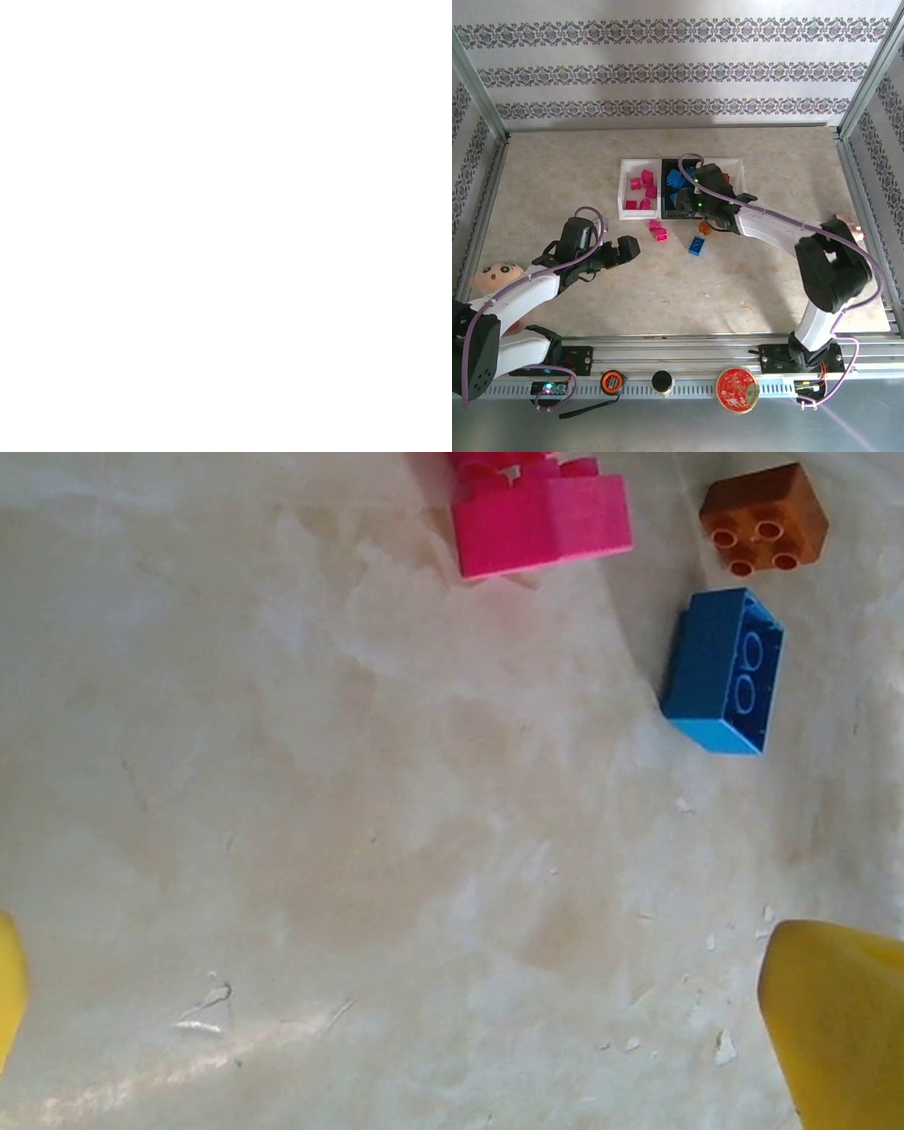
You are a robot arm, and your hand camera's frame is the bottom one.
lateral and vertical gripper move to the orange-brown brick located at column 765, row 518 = 0.129 metres to the right / 0.012 metres up.
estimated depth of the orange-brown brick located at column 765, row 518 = 0.254 metres.
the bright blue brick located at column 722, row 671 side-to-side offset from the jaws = 0.107 metres to the right.
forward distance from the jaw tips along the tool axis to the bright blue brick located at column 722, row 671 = 0.148 metres.
